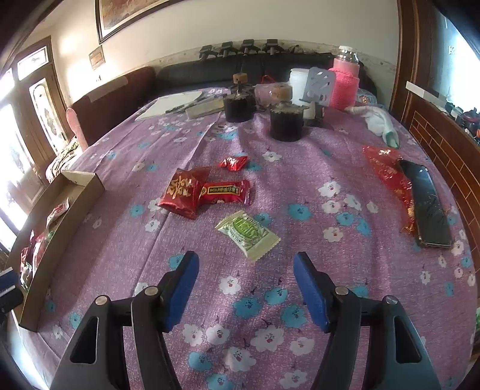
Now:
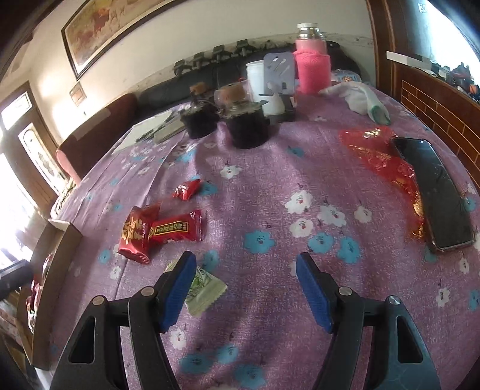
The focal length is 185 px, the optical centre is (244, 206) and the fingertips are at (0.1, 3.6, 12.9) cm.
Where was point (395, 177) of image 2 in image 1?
[397, 188]
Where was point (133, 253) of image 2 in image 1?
[179, 208]
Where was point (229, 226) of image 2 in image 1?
[277, 196]
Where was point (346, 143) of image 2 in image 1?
[366, 155]
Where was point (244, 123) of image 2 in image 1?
[286, 120]
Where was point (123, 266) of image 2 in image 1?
[163, 220]
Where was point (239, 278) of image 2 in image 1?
[285, 236]
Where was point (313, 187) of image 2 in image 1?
[340, 181]
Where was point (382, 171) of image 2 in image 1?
[388, 181]
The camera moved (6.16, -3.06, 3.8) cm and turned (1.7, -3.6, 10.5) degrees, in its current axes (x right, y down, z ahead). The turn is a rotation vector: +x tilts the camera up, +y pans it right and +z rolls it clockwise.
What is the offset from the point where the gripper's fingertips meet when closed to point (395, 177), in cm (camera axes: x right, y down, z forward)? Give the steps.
Same point in image 1: (397, 188)
Lens distortion: too large to triangulate
Depth by eye ≈ 14.5 cm
Right of the camera ≈ 15.9 cm
Down from the camera ≈ -3.0 cm
Offset = (right, down, depth) - fingertips = (15.9, -3.0, 14.5) - (0.1, 3.6, 12.9) = (15.8, -6.6, 1.6) cm
Is that point where the fingertips would close? no
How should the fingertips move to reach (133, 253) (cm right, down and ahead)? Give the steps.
Same point in image 1: (179, 208)
Lens distortion: too large to triangulate
Depth by eye ≈ 16.8 cm
Right of the camera ≈ -12.0 cm
Down from the camera ≈ 5.1 cm
Offset = (right, down, depth) - fingertips = (-12.0, 5.1, 16.8) - (0.1, 3.6, 12.9) = (-12.1, 1.5, 3.9) cm
Is that point where the fingertips would close? no
